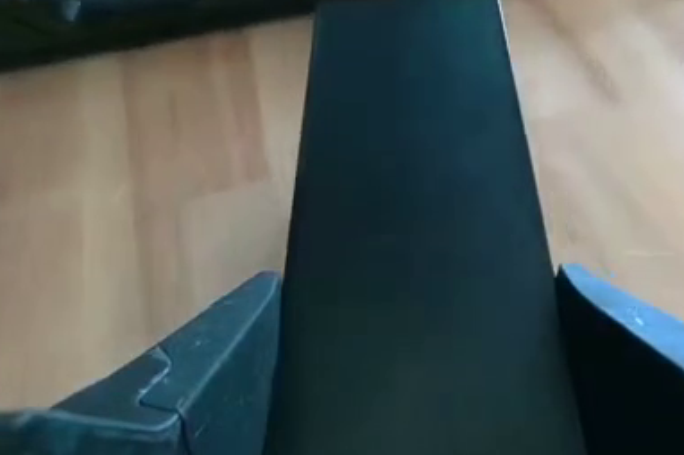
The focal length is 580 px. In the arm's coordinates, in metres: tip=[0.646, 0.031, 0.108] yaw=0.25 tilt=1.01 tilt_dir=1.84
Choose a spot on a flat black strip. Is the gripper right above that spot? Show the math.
Flat black strip: pixel (410, 145)
Spot straight below the gripper: (424, 298)
Gap right in the picture ≈ -0.002 m
Gap up in the picture ≈ 0.030 m
Picture right, in the arm's axes = (cos(yaw), sin(yaw)) = (cos(0.25), sin(0.25)) = (0.969, 0.247)
Picture up, in the arm's axes = (-sin(yaw), cos(yaw)) = (-0.247, 0.969)
Move = gap right × picture right + gap up × picture up = -0.002 × (0.969, 0.247) + 0.030 × (-0.247, 0.969) = (-0.009, 0.029) m
New position = tip + move = (0.646, 0.031) + (-0.009, 0.029) = (0.637, 0.060) m
Distance to move = √((-0.009)² + 0.029²) = 0.030 m
Lined up (within 0.02 m)? 0.030 ≥ 0.02, so no
